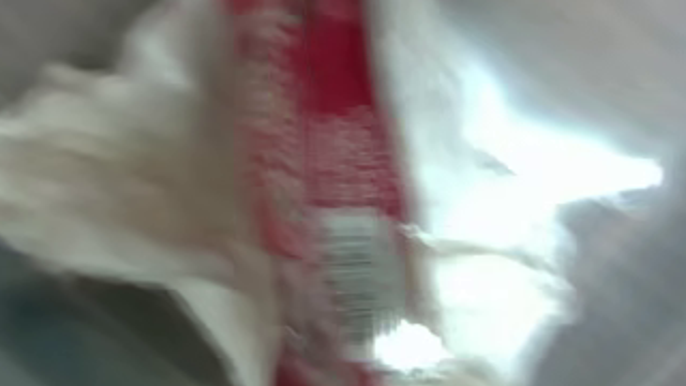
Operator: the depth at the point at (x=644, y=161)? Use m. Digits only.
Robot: 0.195
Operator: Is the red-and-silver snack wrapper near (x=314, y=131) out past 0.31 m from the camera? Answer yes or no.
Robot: no
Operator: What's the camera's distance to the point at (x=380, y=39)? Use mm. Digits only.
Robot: 149
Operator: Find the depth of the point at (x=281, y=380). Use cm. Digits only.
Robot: 14.1
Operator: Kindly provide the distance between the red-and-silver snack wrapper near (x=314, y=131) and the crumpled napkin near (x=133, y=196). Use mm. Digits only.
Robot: 38
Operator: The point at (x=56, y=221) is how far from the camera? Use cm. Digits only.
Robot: 12.8
